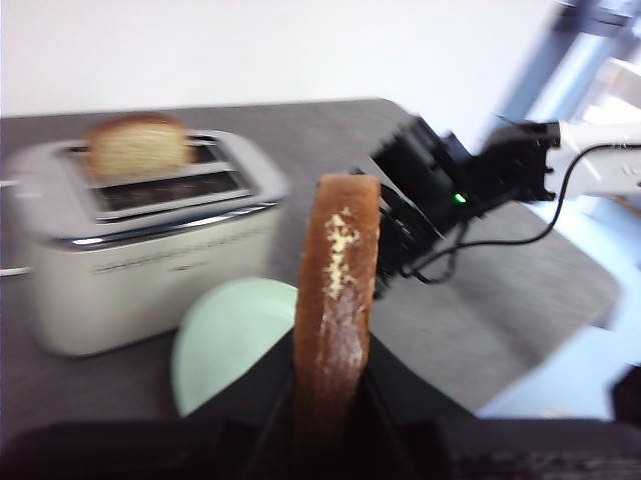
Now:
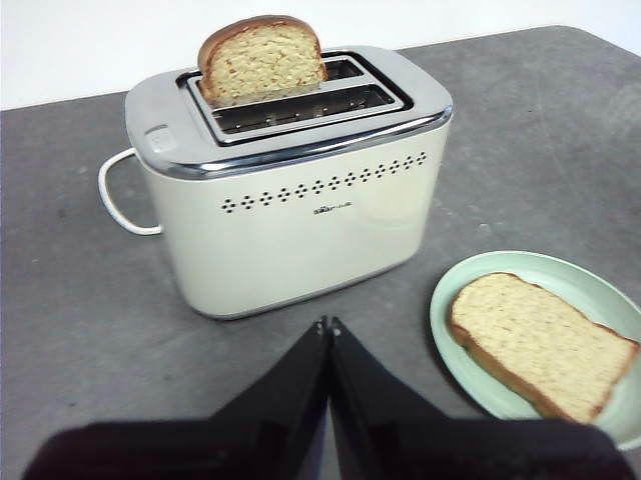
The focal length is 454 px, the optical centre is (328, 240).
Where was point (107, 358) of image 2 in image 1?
out of view
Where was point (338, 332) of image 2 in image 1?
on the gripper
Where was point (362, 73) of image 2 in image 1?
[219, 159]
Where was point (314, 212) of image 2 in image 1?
[174, 273]
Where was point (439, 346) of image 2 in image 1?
hidden
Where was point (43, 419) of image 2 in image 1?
out of view
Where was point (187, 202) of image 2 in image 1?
[65, 268]
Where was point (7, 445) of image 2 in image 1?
out of view
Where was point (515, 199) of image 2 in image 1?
hidden
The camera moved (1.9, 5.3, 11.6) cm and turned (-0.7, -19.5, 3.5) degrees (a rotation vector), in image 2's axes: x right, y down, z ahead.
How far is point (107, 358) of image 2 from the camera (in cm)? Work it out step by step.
Match in image 1: out of view, so can't triangulate
Depth ≈ 39.9 cm
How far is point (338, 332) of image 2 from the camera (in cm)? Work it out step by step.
Match in image 1: it moves with the camera, so can't triangulate
Depth ≈ 11.8 cm
